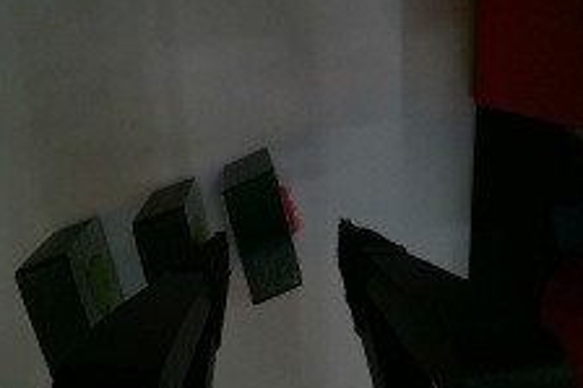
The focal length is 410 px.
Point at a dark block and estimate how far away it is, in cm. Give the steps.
Position in the image: (253, 196)
Edges: (235, 232), (286, 220)
Size in pixels = √((286 - 235)² + (232 - 220)²) = 52 px
Real size ≈ 2.1 cm
Depth = focal length × real size / size in pixels = 410 × 2.1 / 52 = 16.6 cm
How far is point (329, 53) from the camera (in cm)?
17.8
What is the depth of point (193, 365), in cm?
11.2
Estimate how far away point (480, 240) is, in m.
0.202
